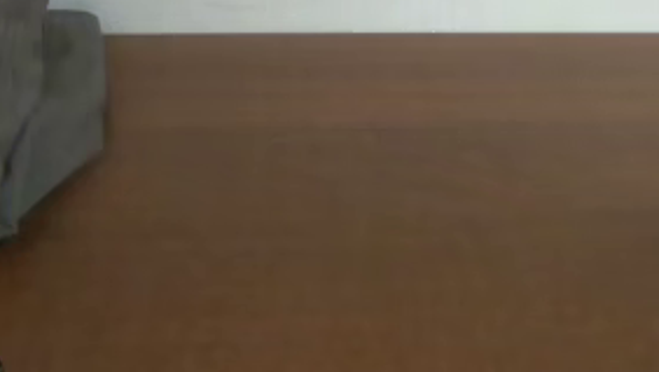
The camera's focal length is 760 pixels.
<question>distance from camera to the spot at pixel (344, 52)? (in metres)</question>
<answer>0.596 metres</answer>
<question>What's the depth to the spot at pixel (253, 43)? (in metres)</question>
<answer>0.606 metres</answer>
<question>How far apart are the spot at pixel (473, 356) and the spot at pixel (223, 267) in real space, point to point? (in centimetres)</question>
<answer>13.0 centimetres</answer>
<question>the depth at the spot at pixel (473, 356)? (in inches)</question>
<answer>13.3 inches</answer>
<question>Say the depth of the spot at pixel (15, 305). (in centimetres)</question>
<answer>36.3 centimetres</answer>
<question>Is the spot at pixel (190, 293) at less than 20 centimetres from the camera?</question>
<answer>No</answer>
